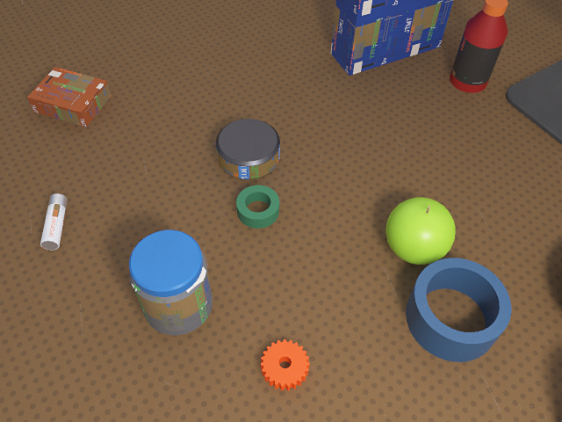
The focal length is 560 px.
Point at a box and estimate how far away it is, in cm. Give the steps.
Pixel: (69, 96)
Edge pixels: (37, 86), (102, 105)
Span in pixels = sqrt((102 - 37)**2 + (105 - 86)**2) = 68 px
Real span ~ 9.4 cm
Depth = focal length * real span / span in pixels = 560 * 9.4 / 68 = 77.4 cm
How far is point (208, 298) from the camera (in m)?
0.603
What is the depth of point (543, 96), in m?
0.837
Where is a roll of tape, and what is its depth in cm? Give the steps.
Pixel: (470, 286)
Edge pixels: (435, 355), (481, 264)
Span in pixels = sqrt((481 - 435)**2 + (355 - 264)**2) = 102 px
Real span ~ 11.1 cm
Depth = focal length * real span / span in pixels = 560 * 11.1 / 102 = 60.9 cm
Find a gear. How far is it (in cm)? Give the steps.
Pixel: (282, 374)
Edge pixels: (284, 339), (284, 388)
Span in pixels = 388 - 339 = 49 px
Real span ~ 5.0 cm
Depth = focal length * real span / span in pixels = 560 * 5.0 / 49 = 57.1 cm
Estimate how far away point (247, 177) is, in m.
0.738
